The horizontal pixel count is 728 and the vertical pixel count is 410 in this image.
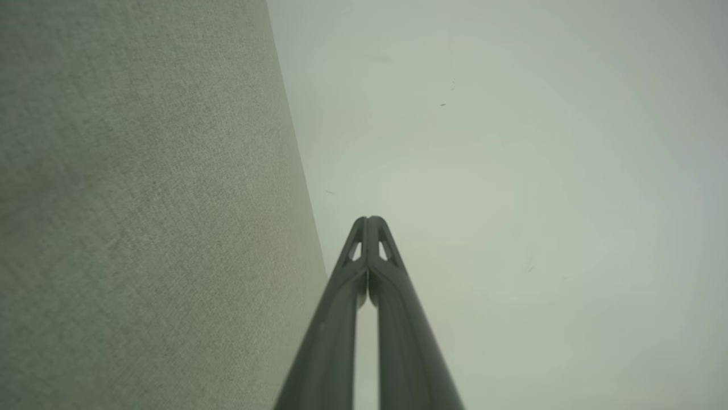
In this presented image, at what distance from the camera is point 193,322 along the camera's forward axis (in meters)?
0.18

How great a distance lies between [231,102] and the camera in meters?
0.22

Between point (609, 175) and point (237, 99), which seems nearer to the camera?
point (237, 99)

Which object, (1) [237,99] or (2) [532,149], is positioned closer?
(1) [237,99]

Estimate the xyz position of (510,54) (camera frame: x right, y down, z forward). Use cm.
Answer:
(24.6, -27.0, 45.4)

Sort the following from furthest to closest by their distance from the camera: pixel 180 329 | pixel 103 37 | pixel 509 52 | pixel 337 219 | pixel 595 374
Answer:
pixel 595 374
pixel 337 219
pixel 509 52
pixel 180 329
pixel 103 37

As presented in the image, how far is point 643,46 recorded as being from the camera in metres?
0.41

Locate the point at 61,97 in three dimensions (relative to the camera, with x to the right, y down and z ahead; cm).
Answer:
(-12.4, -4.8, 10.5)

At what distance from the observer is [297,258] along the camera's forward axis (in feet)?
1.21

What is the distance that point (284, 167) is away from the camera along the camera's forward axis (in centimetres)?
33.0

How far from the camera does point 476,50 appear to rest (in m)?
0.46

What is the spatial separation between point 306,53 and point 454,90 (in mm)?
269

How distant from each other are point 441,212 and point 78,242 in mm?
593

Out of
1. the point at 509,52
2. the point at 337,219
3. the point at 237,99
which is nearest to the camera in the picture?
the point at 237,99

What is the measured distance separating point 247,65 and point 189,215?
6.22 inches

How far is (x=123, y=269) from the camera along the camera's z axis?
0.13 m

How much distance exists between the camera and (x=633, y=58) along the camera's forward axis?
426mm

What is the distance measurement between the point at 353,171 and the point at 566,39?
1.404 feet

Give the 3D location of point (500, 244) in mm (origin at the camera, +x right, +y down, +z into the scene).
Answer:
(325, 69, 650)

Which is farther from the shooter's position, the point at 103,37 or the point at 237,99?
the point at 237,99

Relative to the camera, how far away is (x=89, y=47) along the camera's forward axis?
0.376 feet

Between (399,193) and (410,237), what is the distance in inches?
4.78

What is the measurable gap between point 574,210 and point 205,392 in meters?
0.71
